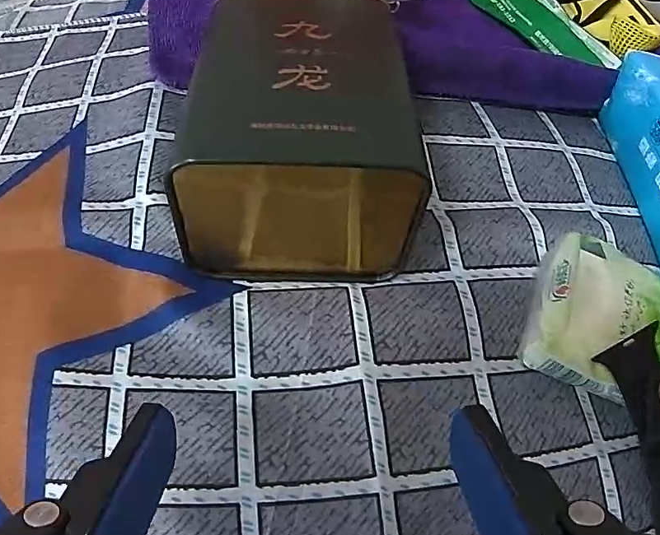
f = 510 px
the purple towel seen at <486, 57> vs the yellow pouch seen at <609, 8> closest: The purple towel.
the green sachet seen at <535, 21> vs the dark green tin seen at <301, 138> closest: The dark green tin.
point <175, 346> vs point <490, 11> closest: Point <175, 346>.
